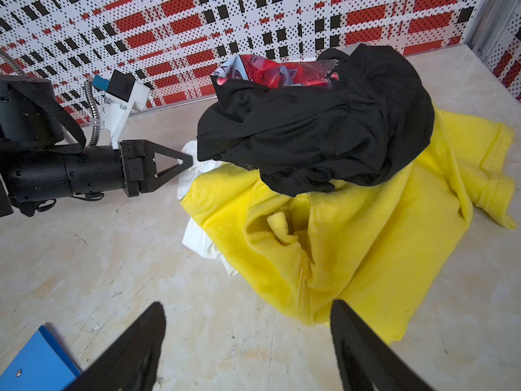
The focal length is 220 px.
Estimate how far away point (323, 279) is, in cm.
19.2
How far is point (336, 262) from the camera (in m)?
0.198
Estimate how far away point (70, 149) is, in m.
0.260
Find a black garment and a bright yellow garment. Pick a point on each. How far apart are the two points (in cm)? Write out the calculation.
Black garment: at (314, 135), depth: about 19.3 cm
Bright yellow garment: at (360, 245), depth: about 20.4 cm
Gap in the image plane: about 10.4 cm
Depth gap = 20.4 - 19.3 = 1.1 cm
Total distance = sqrt(gap in the image plane^2 + depth gap^2) = sqrt(10.4^2 + 1.1^2) = 10.5 cm
